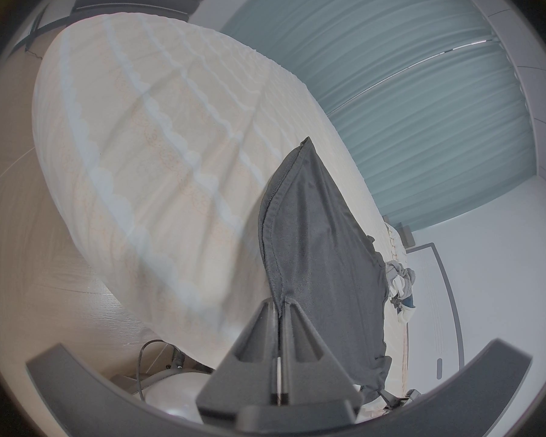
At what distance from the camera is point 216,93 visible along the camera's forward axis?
0.641ft

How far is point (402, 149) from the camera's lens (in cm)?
115.1

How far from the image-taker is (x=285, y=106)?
399mm

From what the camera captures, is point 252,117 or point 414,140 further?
point 414,140

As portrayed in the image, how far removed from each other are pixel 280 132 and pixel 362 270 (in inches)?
14.78

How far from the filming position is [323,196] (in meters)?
0.32

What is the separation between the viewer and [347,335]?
0.693 feet

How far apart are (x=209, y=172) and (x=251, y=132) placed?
0.12 meters

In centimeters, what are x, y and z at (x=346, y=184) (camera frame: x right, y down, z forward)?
(28.8, -13.3, 57.5)

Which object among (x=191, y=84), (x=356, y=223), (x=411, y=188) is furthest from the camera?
(x=411, y=188)

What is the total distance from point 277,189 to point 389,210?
1906 millimetres

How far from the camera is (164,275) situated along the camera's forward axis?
9.5cm

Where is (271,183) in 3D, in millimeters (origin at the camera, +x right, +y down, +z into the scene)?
(-2, -46, 206)

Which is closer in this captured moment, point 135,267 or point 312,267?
point 135,267

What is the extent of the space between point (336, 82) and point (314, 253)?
1615 millimetres

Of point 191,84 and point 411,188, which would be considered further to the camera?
point 411,188

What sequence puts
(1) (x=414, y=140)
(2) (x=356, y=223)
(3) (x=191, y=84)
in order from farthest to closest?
(1) (x=414, y=140) → (2) (x=356, y=223) → (3) (x=191, y=84)

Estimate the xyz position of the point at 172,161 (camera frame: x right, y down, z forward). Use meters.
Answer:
(-0.089, -0.050, 0.121)

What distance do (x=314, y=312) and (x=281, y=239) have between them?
0.10 metres

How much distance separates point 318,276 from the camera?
0.682ft

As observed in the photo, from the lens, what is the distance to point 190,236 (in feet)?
0.38

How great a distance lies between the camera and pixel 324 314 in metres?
0.19

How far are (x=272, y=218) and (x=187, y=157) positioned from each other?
0.11 metres
